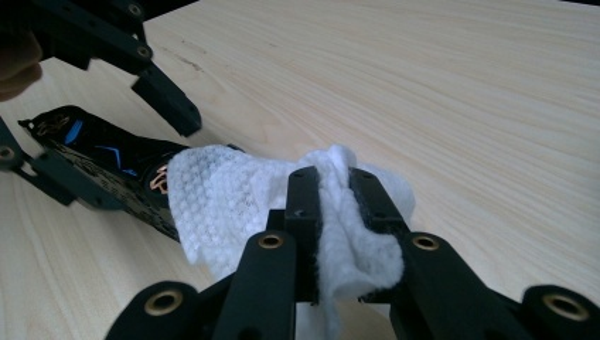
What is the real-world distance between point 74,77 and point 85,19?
0.857 ft

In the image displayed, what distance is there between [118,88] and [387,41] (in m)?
0.284

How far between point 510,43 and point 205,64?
305mm

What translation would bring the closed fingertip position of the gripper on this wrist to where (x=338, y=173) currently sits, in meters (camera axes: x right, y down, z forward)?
(0.005, -0.005, -0.002)

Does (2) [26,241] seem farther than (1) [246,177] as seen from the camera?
Yes

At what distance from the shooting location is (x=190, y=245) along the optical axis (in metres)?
0.112

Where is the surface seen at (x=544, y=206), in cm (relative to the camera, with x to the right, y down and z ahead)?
(13.6, 2.0, 16.9)

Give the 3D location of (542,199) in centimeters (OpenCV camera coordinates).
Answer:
(13.7, 1.6, 17.2)

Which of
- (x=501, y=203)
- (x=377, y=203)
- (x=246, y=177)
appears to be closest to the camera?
(x=377, y=203)

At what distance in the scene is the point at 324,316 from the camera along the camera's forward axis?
0.247ft

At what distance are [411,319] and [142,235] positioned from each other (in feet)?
0.562

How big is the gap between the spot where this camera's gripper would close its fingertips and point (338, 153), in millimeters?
17

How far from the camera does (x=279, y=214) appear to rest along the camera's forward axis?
0.088 metres

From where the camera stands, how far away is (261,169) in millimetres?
117

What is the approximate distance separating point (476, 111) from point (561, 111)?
5.6 cm

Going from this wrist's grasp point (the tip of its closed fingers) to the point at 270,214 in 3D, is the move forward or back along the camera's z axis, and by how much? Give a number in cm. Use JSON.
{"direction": "back", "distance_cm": 2.4}

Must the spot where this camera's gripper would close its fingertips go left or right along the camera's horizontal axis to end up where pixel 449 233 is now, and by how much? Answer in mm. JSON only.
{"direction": "right", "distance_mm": 72}

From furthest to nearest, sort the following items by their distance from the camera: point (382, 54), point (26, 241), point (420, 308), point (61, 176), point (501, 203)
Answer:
point (382, 54)
point (26, 241)
point (501, 203)
point (61, 176)
point (420, 308)

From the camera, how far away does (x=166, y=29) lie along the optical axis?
418 mm

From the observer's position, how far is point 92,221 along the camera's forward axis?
0.199m

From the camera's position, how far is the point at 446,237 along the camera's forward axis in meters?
0.163

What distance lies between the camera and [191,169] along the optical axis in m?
0.119

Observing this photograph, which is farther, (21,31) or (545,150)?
(545,150)

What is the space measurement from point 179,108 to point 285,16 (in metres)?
0.291

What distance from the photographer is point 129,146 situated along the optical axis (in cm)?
15.2

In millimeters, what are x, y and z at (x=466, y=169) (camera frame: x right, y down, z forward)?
(105, 0, 193)

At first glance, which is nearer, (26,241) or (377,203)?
(377,203)
